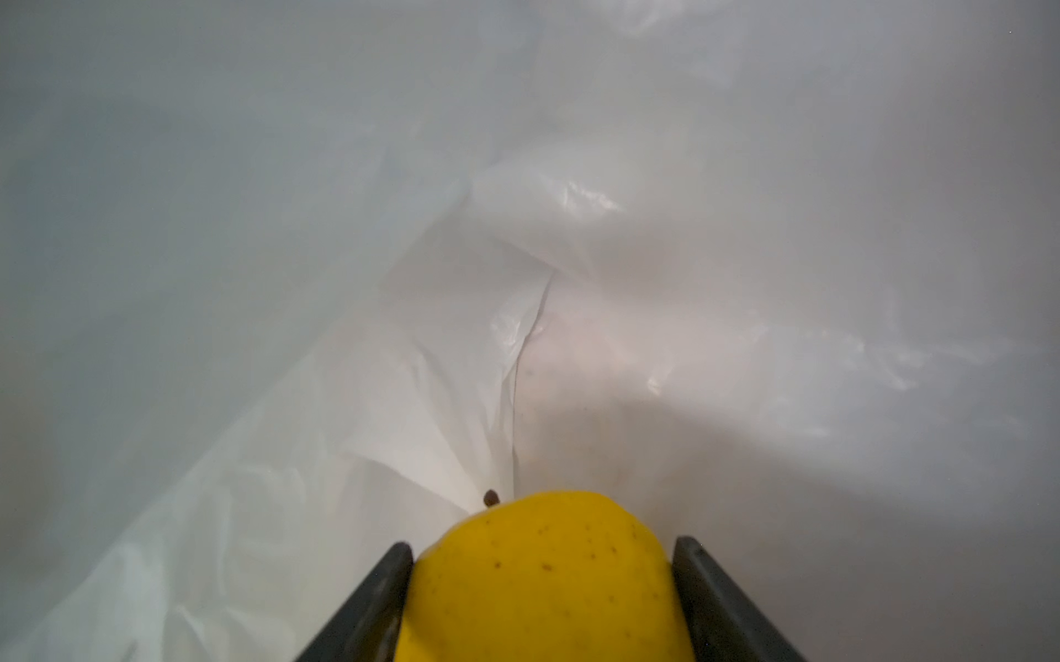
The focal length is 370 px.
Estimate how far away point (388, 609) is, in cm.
7.8
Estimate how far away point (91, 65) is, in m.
0.350
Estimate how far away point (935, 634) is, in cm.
9.2
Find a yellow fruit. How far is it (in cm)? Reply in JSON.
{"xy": [546, 580], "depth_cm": 7.6}
